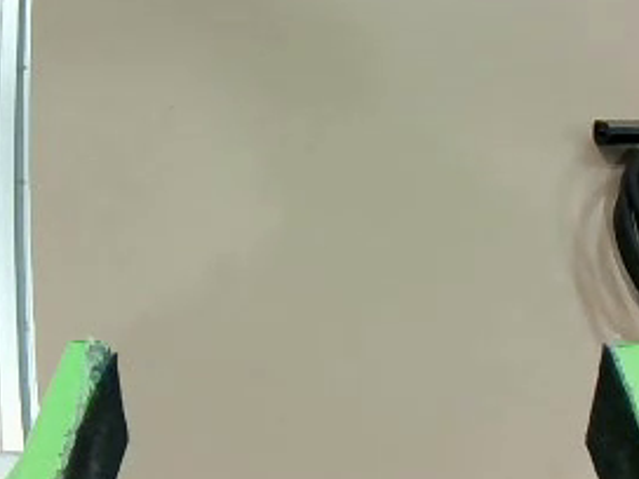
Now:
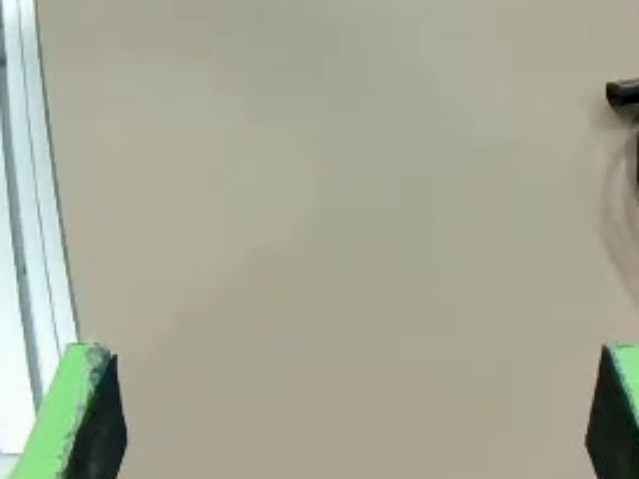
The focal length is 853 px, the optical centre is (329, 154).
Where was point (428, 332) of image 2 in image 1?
[389, 341]
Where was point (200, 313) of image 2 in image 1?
[158, 287]
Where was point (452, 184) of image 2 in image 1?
[430, 196]
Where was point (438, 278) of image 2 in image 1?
[405, 288]
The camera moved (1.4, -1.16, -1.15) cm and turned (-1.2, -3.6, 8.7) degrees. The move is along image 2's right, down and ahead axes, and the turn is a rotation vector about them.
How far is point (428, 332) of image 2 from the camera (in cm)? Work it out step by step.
Match in image 1: (389, 341)
Lens distortion: small
Corrected for the turn = (389, 341) rotated by (1.2, 3.6, -8.7) degrees = (469, 308)
Parallax in x = 469 - 428 = 41 px
Pixels from centre = 469 - 329 = 140 px
Depth = (focal length · move right - pixels from centre · move ahead) / parallax = (853 · 1.4 - 140 · (-1.15)) / 41 = (1194.2 - (-161)) / 41 = 1355.2 / 41 = 33.1 cm
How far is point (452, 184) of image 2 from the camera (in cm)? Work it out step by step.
Match in image 1: (430, 196)
Lens distortion: small
Corrected for the turn = (430, 196) rotated by (1.2, 3.6, -8.7) degrees = (488, 159)
Parallax in x = 488 - 452 = 36 px
Pixels from centre = 488 - 329 = 159 px
Depth = (focal length · move right - pixels from centre · move ahead) / parallax = (853 · 1.4 - 159 · (-1.15)) / 36 = (1194.2 - (-182.85)) / 36 = 1377.05 / 36 = 38.3 cm
